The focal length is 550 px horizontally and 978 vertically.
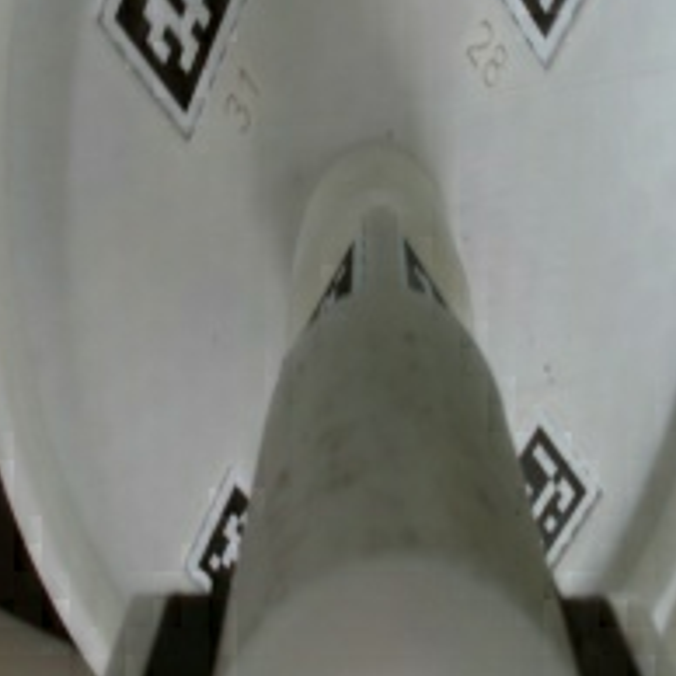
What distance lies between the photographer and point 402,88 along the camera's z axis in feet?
0.45

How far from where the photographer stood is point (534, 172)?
142 millimetres

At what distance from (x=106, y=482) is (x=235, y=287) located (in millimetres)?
52

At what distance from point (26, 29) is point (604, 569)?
17.9 centimetres

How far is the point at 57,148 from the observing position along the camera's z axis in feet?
0.46

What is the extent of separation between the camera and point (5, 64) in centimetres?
13.1

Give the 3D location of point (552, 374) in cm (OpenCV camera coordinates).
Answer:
(6.1, 0.6, 15.4)

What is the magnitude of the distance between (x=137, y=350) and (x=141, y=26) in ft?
0.16

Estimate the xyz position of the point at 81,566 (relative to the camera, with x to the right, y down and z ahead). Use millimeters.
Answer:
(-73, 37, 159)

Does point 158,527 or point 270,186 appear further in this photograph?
point 158,527

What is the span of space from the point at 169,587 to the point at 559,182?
13.1 centimetres

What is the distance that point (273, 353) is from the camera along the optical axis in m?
0.15

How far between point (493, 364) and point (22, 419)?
0.13 meters

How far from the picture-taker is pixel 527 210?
14.4 centimetres

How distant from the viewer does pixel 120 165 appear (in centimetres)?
14.2

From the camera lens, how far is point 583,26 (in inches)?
5.27

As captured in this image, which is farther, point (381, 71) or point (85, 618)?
point (85, 618)

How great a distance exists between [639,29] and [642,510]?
0.261 ft

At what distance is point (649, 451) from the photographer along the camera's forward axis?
0.16 m

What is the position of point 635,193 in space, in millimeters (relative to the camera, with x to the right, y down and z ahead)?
(78, -21, 143)

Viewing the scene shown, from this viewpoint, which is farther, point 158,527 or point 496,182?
point 158,527
